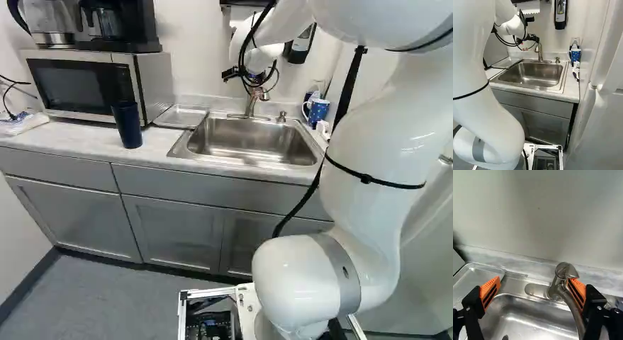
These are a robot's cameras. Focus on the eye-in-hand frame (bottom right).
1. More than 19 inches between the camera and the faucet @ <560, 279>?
no
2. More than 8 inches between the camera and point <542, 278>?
yes
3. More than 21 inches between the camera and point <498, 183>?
no
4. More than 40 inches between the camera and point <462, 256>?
no
